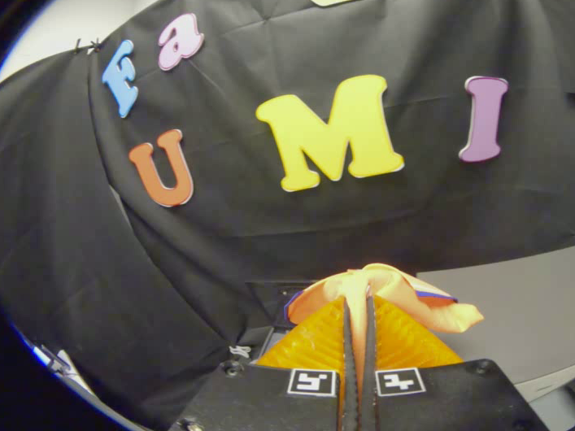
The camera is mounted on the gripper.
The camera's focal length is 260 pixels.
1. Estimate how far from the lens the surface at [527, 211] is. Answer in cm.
58.9 cm
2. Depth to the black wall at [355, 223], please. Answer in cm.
81.9 cm
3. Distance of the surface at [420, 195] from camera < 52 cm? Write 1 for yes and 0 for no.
0
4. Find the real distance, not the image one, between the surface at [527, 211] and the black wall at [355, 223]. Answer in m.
0.598 m
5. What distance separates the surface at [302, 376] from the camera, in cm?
7.1 cm
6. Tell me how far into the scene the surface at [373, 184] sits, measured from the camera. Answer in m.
0.728 m
